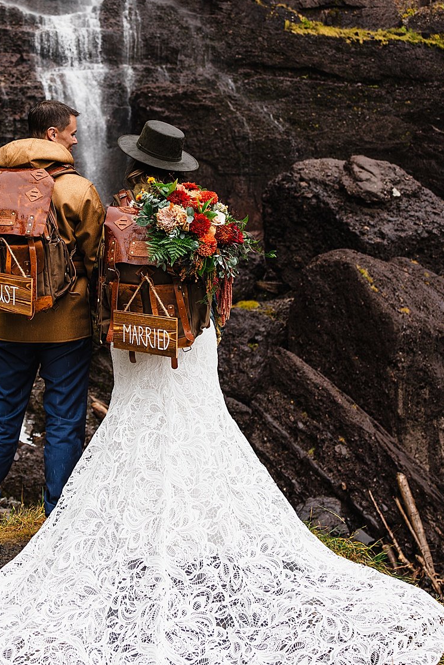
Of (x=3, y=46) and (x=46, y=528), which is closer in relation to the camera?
(x=46, y=528)

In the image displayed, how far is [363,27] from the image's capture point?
23.3m

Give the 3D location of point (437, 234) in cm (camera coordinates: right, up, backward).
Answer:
(283, 134, -1282)

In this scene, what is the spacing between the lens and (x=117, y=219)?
4.53 metres

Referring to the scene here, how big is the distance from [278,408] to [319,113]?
12.8m

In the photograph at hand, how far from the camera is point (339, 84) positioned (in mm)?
21020

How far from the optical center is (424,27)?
23511mm

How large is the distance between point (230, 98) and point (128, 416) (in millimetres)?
15492

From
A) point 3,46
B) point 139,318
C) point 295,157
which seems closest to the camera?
point 139,318

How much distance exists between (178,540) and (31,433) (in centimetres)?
728

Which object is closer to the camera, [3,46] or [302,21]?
[3,46]

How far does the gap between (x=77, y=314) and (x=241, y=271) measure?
7.73 metres

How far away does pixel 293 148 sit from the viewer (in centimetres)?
1995

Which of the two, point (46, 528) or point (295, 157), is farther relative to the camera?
point (295, 157)

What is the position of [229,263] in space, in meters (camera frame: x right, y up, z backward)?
(0.03, 0.33, -4.52)

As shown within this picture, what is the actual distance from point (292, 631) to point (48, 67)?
1422 centimetres

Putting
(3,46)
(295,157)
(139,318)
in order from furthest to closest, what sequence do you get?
(295,157) > (3,46) > (139,318)

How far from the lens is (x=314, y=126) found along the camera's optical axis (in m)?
20.4

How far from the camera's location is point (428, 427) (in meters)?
8.82

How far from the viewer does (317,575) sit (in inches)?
180

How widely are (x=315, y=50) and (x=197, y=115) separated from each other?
420 centimetres

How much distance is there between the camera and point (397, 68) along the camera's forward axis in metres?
22.0

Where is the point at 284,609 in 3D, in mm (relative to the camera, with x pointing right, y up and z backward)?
(251, -1167, -4371)
